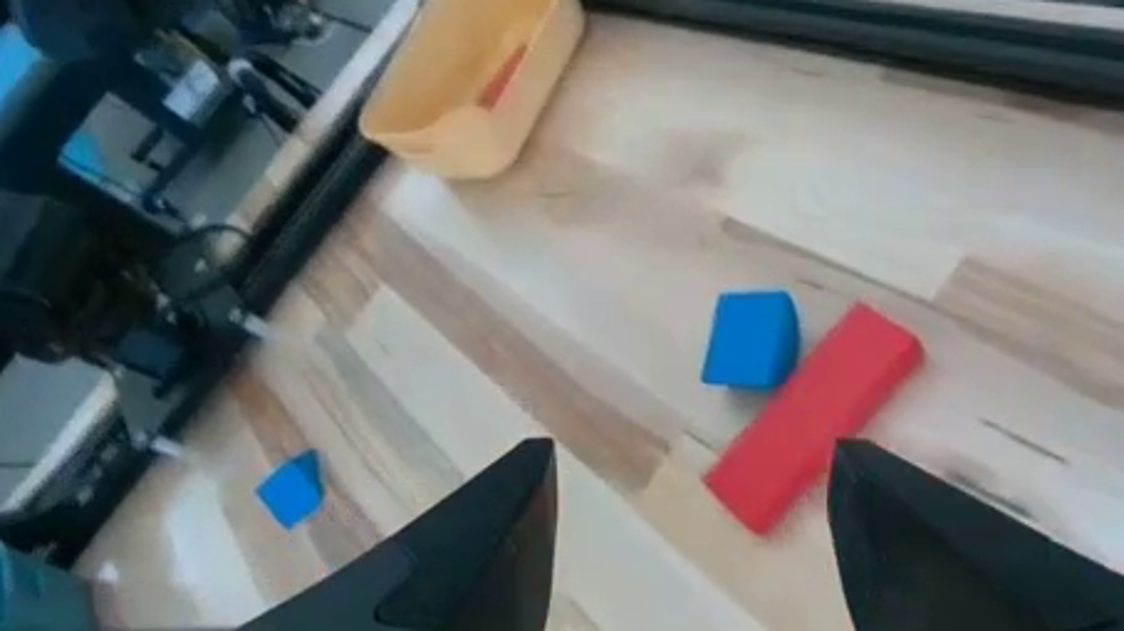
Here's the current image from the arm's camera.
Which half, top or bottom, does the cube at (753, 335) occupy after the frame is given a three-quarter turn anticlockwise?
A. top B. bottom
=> B
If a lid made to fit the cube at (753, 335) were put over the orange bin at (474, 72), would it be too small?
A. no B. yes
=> B
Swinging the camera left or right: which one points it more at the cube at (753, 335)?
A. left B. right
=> B
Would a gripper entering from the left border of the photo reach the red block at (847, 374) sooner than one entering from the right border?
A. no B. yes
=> A
